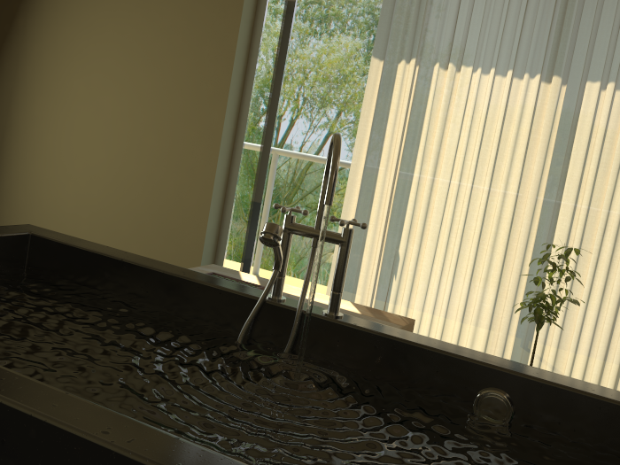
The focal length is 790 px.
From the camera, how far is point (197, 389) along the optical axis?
1638 millimetres

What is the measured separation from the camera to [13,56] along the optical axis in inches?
205

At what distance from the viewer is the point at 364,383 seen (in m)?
1.88

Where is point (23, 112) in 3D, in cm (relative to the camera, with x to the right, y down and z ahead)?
(-195, -81, 520)

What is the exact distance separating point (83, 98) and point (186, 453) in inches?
169

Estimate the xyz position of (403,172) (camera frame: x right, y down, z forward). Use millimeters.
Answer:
(487, -316, 4140)

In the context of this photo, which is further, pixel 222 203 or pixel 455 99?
pixel 222 203

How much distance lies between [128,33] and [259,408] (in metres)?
3.75

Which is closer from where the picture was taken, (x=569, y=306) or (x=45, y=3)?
(x=569, y=306)

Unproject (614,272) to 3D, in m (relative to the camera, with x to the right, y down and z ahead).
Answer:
(1.40, 0.18, 3.75)

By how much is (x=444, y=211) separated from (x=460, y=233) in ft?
0.45

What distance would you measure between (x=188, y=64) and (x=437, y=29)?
60.1 inches

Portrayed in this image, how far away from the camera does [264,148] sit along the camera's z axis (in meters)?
4.68

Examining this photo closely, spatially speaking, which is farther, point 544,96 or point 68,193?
point 68,193

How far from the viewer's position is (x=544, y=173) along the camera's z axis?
3850mm

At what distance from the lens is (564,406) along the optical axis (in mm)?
1771

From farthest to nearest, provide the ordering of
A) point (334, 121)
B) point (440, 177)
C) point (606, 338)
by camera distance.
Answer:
1. point (334, 121)
2. point (440, 177)
3. point (606, 338)

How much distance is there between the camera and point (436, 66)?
13.2 feet

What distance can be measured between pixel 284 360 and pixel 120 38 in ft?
11.4

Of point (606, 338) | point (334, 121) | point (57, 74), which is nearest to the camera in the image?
point (606, 338)

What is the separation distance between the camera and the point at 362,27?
439 centimetres

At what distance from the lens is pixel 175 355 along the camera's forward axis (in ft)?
5.98

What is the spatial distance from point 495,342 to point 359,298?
2.41ft
